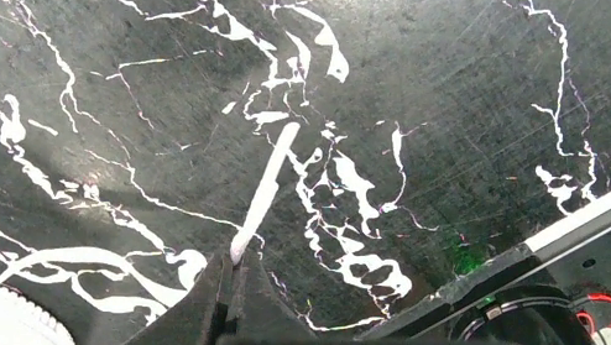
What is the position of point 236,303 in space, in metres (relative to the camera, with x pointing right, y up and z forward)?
(-0.013, -0.025, 0.101)

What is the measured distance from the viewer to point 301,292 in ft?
0.889

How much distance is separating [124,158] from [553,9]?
17.4 centimetres

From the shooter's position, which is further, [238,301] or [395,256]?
[395,256]

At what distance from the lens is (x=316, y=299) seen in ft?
0.903

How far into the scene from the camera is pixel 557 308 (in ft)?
0.873

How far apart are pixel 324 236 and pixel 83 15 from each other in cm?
13.9

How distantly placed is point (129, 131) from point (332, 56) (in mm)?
85

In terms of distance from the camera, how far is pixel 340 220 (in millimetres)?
248

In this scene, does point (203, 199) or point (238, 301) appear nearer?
point (238, 301)

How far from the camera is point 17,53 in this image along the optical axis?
0.621 ft

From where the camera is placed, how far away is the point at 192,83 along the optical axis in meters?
0.204

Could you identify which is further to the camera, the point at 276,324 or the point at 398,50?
the point at 398,50

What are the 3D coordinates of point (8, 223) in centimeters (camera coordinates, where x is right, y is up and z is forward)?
(-13.3, -2.3, 22.9)

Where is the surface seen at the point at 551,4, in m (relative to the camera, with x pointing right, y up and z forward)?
(0.088, 0.060, 0.204)

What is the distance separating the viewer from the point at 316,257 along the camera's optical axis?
25.9cm

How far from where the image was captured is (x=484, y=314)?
27.6 centimetres

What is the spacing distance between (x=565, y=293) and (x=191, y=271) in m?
0.188

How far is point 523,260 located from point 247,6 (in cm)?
18.7

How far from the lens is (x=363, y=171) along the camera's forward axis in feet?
0.769

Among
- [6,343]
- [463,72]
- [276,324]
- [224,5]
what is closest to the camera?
[276,324]

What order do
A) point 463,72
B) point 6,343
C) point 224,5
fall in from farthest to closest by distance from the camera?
point 6,343 → point 463,72 → point 224,5

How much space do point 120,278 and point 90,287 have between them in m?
0.017
